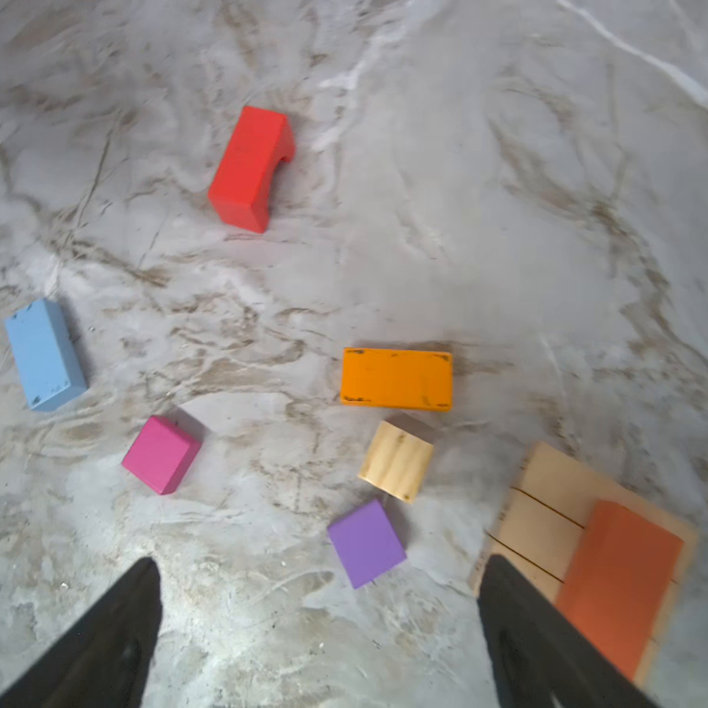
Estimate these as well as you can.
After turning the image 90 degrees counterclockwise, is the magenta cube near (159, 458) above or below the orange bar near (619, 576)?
below
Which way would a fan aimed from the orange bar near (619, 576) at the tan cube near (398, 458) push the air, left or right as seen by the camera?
left
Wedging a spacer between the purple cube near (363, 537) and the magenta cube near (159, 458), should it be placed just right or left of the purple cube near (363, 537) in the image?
left
